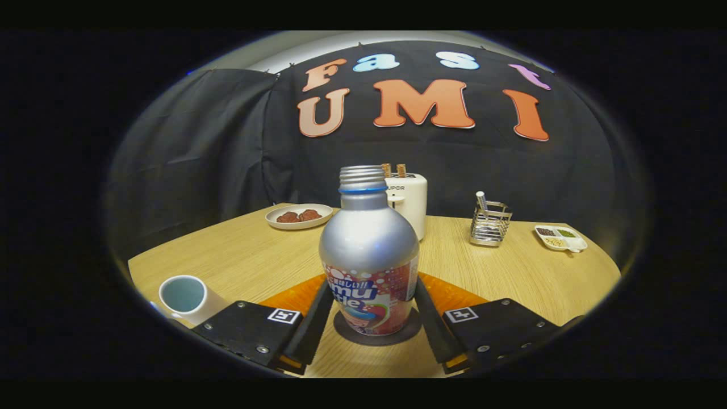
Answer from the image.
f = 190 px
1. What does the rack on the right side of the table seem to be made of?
It seems to be made of metal wire.
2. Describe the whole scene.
A gripper reaches over a light wooden table toward a silver bottle with a colorful label and no cap. Behind it are a white toaster with bread in it, a plate of brown food, a wire rack and a small divided dish, with a pale cup off to the left. A black curtain hangs at the back with colorful letters on it.
3. distance from the spot at pixel (372,178) to the bottle located at (369,255)?
Estimated: 0.049 m.
4. Between the spot at pixel (293,324) and the spot at pixel (372,178), what's closest to the camera?
The spot at pixel (293,324), I think.
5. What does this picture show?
It shows a wide-angle view of a gripper around an open metallic bottle on a wooden table, with kitchen items and a black curtain behind.
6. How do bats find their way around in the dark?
Many bats use echolocation, making sounds and listening for the echoes.
